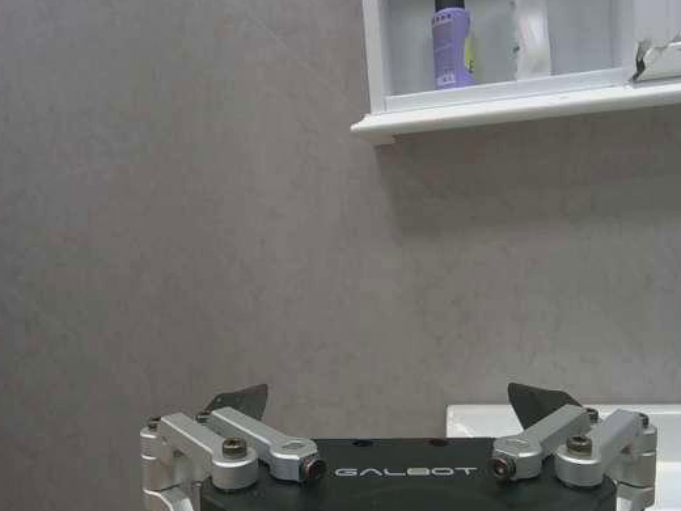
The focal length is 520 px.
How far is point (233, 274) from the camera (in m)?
0.762
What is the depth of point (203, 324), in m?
0.784
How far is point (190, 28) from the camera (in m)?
0.716
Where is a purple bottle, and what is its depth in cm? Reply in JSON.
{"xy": [452, 20], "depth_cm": 58.0}
